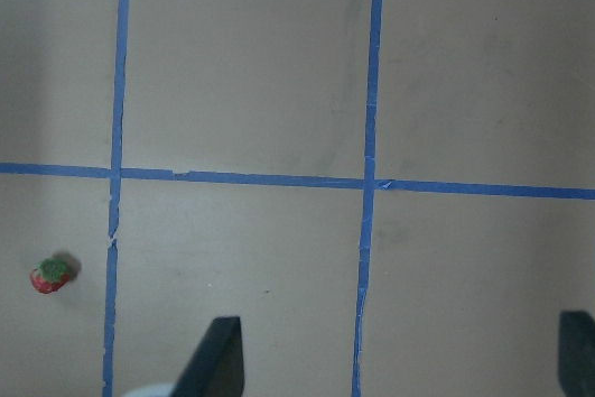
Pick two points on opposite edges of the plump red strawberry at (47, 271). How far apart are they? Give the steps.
True span ≈ 2.9 cm
Edge pixels: (40, 262), (59, 287)
Span in the image = sqrt((59 - 40)^2 + (287 - 262)^2) = 31 px
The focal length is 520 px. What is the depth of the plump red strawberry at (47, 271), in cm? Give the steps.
Distance from the camera = focal length * true span / span in the image = 520 * 2.9 / 31 = 48.6 cm
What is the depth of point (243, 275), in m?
0.505
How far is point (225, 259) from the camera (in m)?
0.504
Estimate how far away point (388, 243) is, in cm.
50.4
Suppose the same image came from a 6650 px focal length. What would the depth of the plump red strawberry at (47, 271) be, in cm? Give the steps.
Distance from the camera = focal length * true span / span in the image = 6650 * 2.9 / 31 = 622.1 cm
